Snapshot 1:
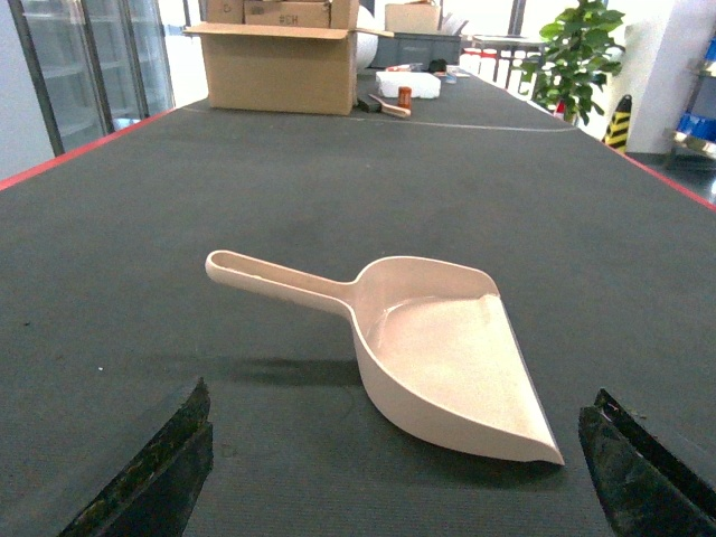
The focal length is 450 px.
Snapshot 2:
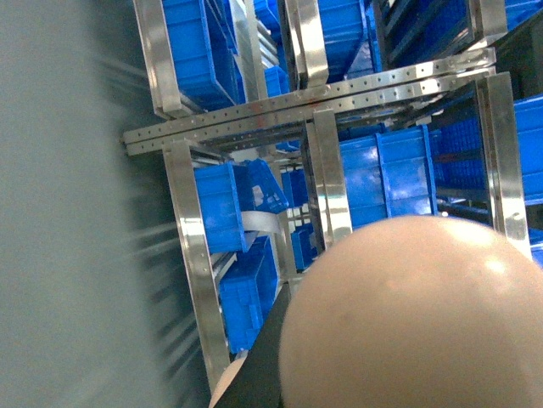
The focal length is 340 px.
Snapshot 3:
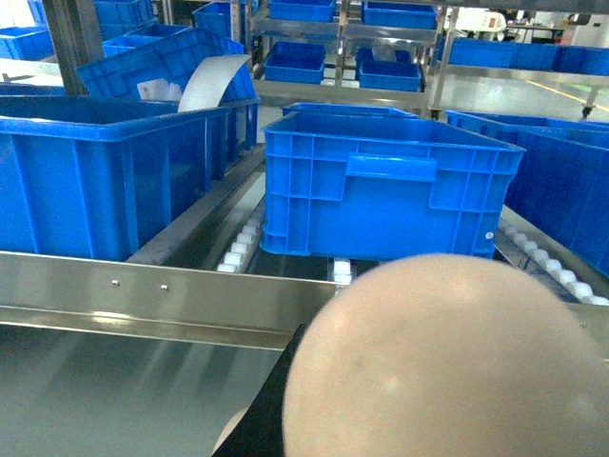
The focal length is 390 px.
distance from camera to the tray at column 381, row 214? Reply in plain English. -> Looks like 0.490 meters.
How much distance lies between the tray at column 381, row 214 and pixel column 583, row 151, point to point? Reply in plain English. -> Around 0.354 meters, point to point.
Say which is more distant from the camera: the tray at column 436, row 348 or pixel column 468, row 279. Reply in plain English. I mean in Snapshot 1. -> It would be pixel column 468, row 279.
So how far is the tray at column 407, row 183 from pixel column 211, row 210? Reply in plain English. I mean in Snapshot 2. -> 0.720 meters
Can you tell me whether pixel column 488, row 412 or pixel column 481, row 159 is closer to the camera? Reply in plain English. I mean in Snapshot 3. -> The nearer one is pixel column 488, row 412.
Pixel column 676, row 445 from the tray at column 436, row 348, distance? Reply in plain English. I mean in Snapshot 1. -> Around 0.353 meters.
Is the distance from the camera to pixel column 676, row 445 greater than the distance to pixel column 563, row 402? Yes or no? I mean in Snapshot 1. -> No
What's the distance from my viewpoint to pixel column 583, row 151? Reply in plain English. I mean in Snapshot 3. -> Roughly 0.579 meters from the viewpoint.
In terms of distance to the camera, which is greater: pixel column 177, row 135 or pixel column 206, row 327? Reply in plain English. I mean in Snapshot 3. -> The more distant is pixel column 177, row 135.
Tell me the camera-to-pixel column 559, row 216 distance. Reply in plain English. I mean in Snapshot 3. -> Depth: 0.637 meters.
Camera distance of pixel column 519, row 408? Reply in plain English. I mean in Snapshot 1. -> Pixel column 519, row 408 sits about 0.360 meters away.
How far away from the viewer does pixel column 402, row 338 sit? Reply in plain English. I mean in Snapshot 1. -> I'd estimate 0.437 meters.
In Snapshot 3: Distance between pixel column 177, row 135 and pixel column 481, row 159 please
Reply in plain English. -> 0.419 meters or so.
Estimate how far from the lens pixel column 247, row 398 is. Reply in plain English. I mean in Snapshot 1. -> That's 0.368 meters.
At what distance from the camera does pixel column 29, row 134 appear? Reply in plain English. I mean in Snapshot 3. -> 0.375 meters.
